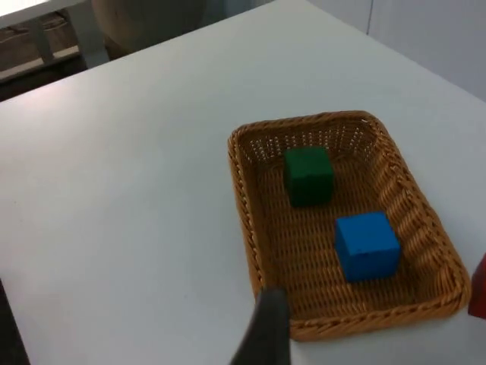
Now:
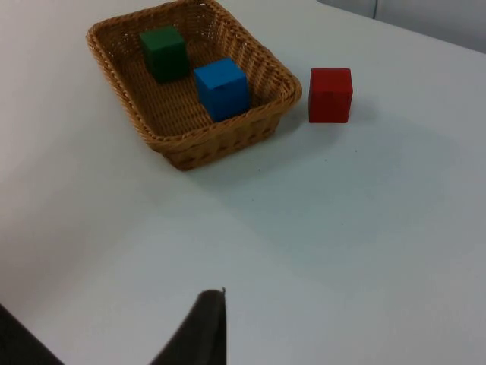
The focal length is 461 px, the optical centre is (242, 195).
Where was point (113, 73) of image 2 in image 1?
[245, 200]
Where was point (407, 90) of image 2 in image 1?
out of view
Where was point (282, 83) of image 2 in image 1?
[444, 268]
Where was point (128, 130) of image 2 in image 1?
[246, 260]
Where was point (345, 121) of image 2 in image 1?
out of view
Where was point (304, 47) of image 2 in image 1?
[478, 193]
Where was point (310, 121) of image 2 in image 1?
[471, 312]
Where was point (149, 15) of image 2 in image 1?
[300, 125]
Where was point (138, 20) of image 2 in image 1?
[287, 128]
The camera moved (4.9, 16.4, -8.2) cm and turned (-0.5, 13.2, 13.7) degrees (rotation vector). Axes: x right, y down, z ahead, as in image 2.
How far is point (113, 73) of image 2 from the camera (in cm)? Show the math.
Same point in image 1: (245, 200)
Lens distortion: small
With the camera's turn undone = (245, 200) rotated by (0.5, -13.2, -13.7) degrees = (139, 208)
Shift in y = 208 − 73 = 135 px
Pixels from centre = 208 − 195 = 13 px
Depth = (focal length × move down − pixels from centre × move ahead) / shift = (461 × 16.4 − 13 × (-8.2)) / 135 = (7560.4 − (-106.6)) / 135 = 7667 / 135 = 56.8 cm
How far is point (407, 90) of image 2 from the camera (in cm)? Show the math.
Same point in image 1: out of view, so can't triangulate
Depth by eye ≈ 62.7 cm
